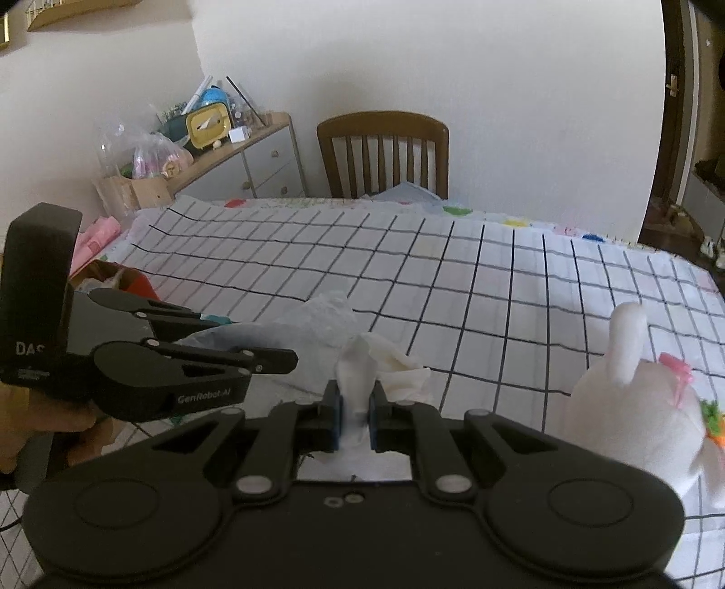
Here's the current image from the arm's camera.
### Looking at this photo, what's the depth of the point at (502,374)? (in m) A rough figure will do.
I'd say 0.24m.

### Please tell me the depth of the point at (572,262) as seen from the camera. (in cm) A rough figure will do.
The depth is 32cm.

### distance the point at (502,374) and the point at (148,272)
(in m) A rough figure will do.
Best guess: 0.48m.

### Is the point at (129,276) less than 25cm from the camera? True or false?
False.

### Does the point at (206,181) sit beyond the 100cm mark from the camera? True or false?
False.

